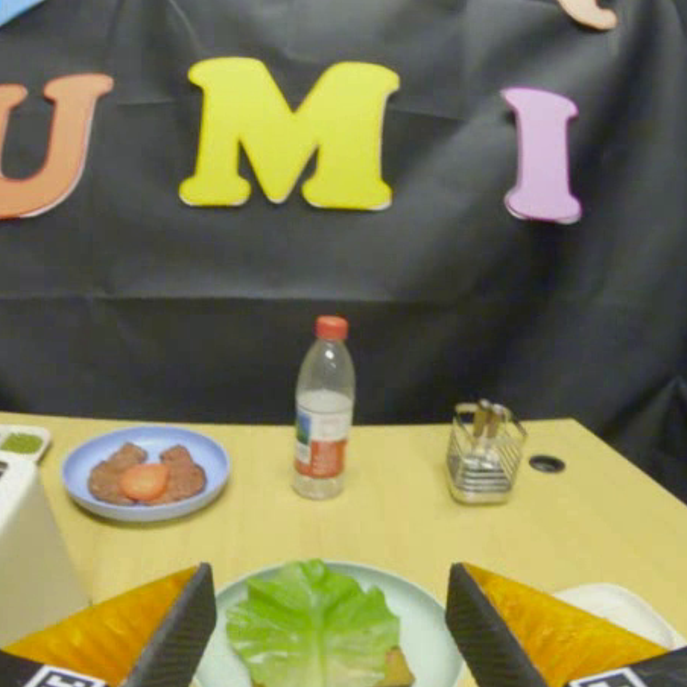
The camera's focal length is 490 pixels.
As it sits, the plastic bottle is twenty-two centimetres tall.
